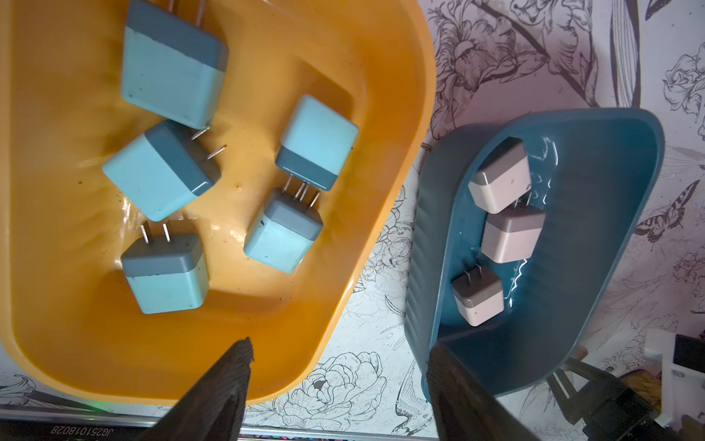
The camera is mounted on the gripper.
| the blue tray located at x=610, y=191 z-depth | 19.3 cm |
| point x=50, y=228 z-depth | 12.2 cm |
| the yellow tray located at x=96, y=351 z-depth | 15.1 cm |
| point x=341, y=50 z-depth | 16.2 cm |
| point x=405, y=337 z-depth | 28.3 cm |
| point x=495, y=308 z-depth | 25.2 cm |
